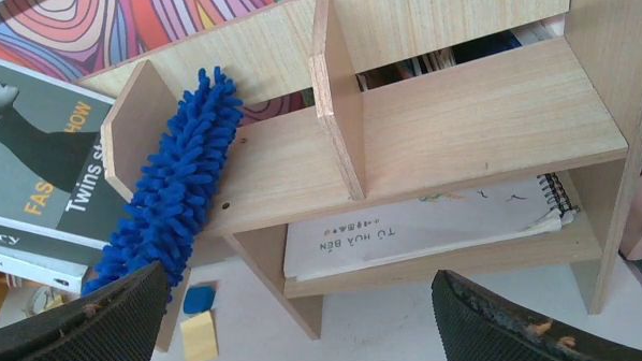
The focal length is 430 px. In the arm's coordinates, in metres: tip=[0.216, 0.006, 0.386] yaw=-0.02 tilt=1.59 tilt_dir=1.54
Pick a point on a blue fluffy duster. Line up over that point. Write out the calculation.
Blue fluffy duster: at (168, 208)
Where the gripper would land: below the image
Error right in the image ≈ -0.143 m
Error up in the image ≈ 0.146 m
Image right, in the arm's axes = (cos(yaw), sin(yaw)) = (cos(-0.02), sin(-0.02)) = (1.000, -0.020)
Image up, in the arm's axes = (-sin(yaw), cos(yaw)) = (0.020, 1.000)
Move = error right × image right + error up × image up = -0.143 × (1.000, -0.020) + 0.146 × (0.020, 1.000) = (-0.140, 0.149) m
New position = tip + move = (0.216, 0.006) + (-0.140, 0.149) = (0.076, 0.155) m
Length of the move = √((-0.140)² + 0.149²) = 0.204 m
Already lined up (within 0.02 m)? 0.204 ≥ 0.02, so no
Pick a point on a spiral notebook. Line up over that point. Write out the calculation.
Spiral notebook: at (353, 241)
Where the gripper would land: below the image
Error right in the image ≈ -0.037 m
Error up in the image ≈ 0.209 m
Image right, in the arm's axes = (cos(yaw), sin(yaw)) = (cos(-0.02), sin(-0.02)) = (1.000, -0.020)
Image up, in the arm's axes = (-sin(yaw), cos(yaw)) = (0.020, 1.000)
Move = error right × image right + error up × image up = -0.037 × (1.000, -0.020) + 0.209 × (0.020, 1.000) = (-0.033, 0.210) m
New position = tip + move = (0.216, 0.006) + (-0.033, 0.210) = (0.183, 0.216) m
Length of the move = √((-0.033)² + 0.210²) = 0.213 m
Already lined up (within 0.02 m)? 0.213 ≥ 0.02, so no
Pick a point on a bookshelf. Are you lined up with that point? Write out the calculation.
Bookshelf: at (554, 104)
Where the gripper would land: below the image
Error right in the image ≈ 0.158 m
Error up in the image ≈ 0.202 m
Image right, in the arm's axes = (cos(yaw), sin(yaw)) = (cos(-0.02), sin(-0.02)) = (1.000, -0.020)
Image up, in the arm's axes = (-sin(yaw), cos(yaw)) = (0.020, 1.000)
Move = error right × image right + error up × image up = 0.158 × (1.000, -0.020) + 0.202 × (0.020, 1.000) = (0.162, 0.199) m
New position = tip + move = (0.216, 0.006) + (0.162, 0.199) = (0.378, 0.205) m
Length of the move = √(0.162² + 0.199²) = 0.257 m
Lined up (within 0.02 m)? 0.257 ≥ 0.02, so no
